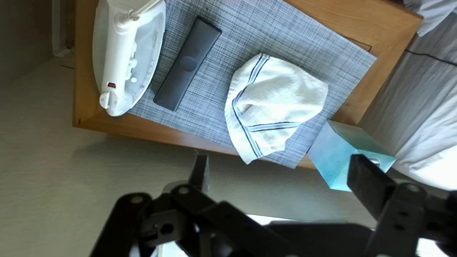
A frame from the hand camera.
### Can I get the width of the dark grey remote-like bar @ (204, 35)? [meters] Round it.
about 0.04 meters

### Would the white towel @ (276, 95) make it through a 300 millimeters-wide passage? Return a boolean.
true

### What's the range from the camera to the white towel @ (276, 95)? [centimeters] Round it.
about 56 centimeters

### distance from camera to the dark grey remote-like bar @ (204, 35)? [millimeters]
about 471 millimeters

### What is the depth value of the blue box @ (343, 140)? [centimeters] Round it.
about 57 centimeters

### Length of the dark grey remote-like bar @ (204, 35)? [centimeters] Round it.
about 19 centimeters

